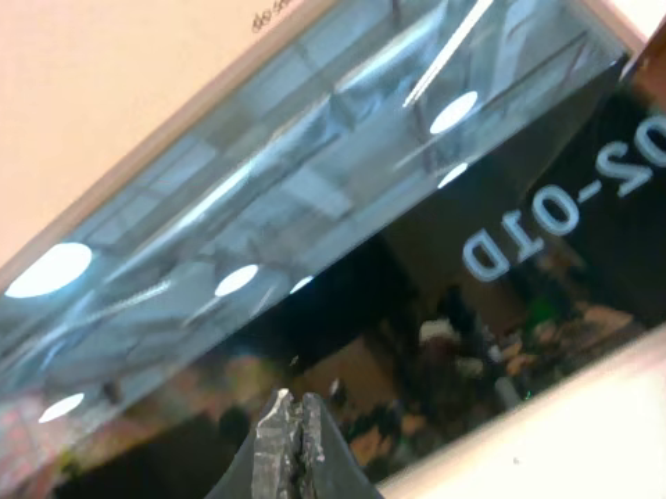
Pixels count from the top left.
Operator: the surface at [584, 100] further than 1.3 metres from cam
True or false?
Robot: false
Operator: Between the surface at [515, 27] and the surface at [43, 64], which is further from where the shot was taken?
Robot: the surface at [43, 64]
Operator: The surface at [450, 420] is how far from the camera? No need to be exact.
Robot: 0.90 metres
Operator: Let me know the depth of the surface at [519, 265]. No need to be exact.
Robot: 0.89 metres
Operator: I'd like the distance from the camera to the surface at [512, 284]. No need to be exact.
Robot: 0.89 metres
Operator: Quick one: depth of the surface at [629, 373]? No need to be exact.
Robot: 0.79 metres
